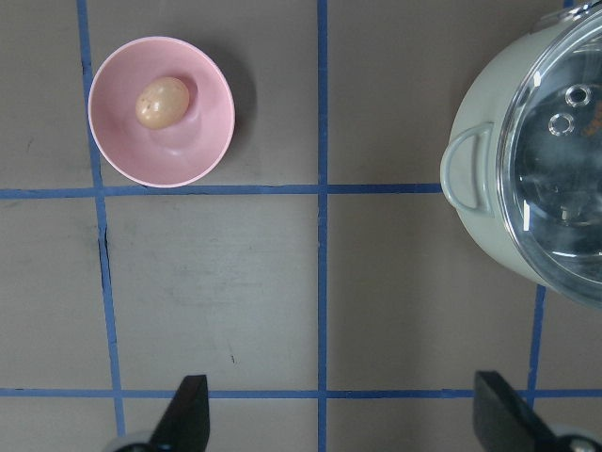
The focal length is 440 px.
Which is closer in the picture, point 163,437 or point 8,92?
point 163,437

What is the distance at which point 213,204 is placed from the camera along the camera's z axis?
0.467m

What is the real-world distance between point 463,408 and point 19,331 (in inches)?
20.42

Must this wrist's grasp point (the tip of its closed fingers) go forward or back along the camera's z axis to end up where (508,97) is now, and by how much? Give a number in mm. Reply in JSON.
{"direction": "forward", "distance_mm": 164}

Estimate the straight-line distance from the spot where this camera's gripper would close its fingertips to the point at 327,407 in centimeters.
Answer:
37.7

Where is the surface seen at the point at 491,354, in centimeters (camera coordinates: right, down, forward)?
(20.9, 14.5, 48.9)

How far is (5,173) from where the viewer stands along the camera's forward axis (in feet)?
1.531

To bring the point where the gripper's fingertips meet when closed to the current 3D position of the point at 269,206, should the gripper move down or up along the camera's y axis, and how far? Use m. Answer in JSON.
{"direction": "up", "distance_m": 0.078}

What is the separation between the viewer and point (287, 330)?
49.0 cm

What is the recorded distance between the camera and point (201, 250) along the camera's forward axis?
0.476m

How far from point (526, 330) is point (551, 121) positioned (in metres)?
0.227

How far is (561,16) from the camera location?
0.329 metres

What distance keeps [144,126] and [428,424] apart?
0.456m

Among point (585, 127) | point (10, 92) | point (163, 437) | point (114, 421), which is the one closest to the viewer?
point (163, 437)

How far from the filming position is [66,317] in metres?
0.494

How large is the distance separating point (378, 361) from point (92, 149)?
0.389m

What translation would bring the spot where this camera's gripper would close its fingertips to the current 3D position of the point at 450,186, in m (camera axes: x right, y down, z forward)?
(0.101, -0.088, 0.179)

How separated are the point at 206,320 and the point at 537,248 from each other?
0.341m

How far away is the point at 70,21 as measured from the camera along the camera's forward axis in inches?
17.26

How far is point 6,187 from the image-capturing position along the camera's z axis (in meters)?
0.469

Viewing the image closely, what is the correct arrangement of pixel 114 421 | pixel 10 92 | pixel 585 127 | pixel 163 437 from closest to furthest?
1. pixel 163 437
2. pixel 585 127
3. pixel 10 92
4. pixel 114 421

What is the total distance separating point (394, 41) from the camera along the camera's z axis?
0.434 m

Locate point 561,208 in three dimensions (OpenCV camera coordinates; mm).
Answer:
(245, -16, 416)

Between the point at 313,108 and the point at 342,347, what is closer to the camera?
the point at 313,108

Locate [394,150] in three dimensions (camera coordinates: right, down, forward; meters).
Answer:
(0.093, -0.078, 0.452)

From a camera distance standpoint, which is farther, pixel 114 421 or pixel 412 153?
pixel 114 421

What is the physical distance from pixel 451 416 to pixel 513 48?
39.6cm
